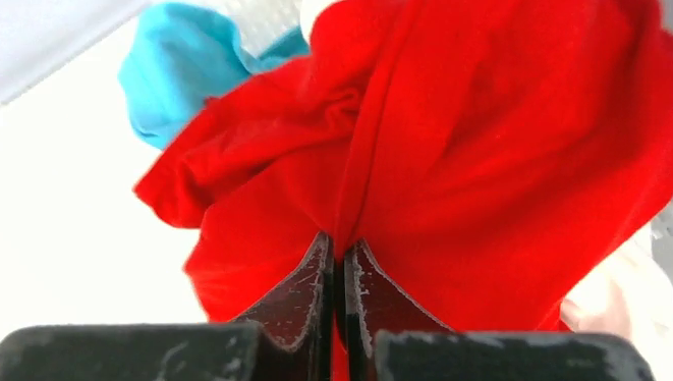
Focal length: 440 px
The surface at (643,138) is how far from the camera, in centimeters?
13.9 cm.

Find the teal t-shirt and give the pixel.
(181,62)

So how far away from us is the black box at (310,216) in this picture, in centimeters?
This photo doesn't show any black box.

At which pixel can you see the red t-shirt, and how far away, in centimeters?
(493,155), 14.3 cm

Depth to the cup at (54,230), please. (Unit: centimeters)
No cup in view, so I can't say.

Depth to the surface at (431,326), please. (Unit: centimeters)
Close to 7.6 cm.

